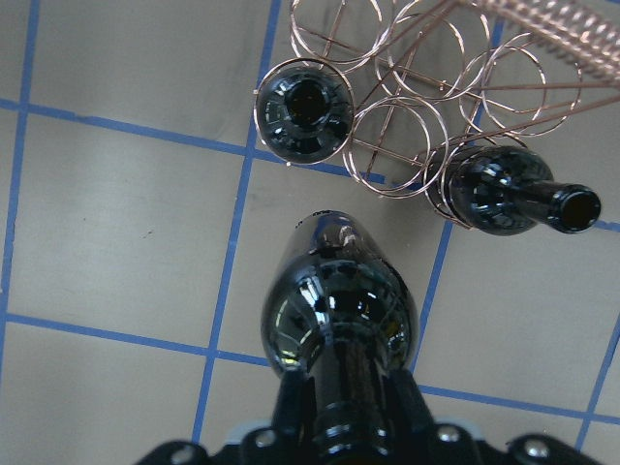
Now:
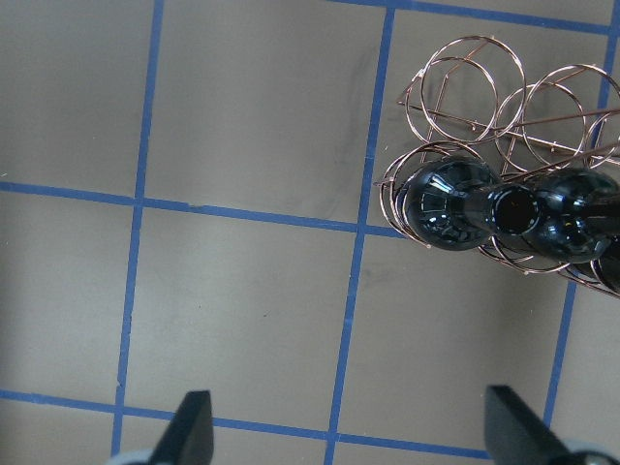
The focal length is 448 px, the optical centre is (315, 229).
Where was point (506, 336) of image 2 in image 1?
hidden
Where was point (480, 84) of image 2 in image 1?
[376, 15]
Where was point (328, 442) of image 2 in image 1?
[208, 358]
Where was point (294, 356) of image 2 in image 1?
[178, 274]
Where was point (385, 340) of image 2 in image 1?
[267, 264]
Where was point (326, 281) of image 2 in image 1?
[213, 202]
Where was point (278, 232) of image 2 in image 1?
[166, 149]
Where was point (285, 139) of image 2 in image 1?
[176, 53]
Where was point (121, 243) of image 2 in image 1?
[5, 149]
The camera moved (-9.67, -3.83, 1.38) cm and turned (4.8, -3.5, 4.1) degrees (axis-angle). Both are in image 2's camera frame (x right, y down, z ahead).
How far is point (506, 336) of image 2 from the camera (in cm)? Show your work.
Match in image 1: hidden, so can't triangulate
Depth by eye ≈ 49.6 cm
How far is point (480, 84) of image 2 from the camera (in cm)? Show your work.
Match in image 1: (376, 15)
Lens distortion: small
Corrected for the turn = (376, 15) rotated by (-4.8, 3.5, -4.1) degrees = (388, 53)
Disparity in x = 388 - 480 = -92 px
Pixels from centre = 388 - 315 = 73 px
Depth = (focal length * move right - pixels from centre * move ahead) / disparity = (448 * (-9.67) - 73 * 1.38) / (-92) = (-4332.16 - 100.74) / (-92) = -4432.9 / (-92) = 48.2 cm
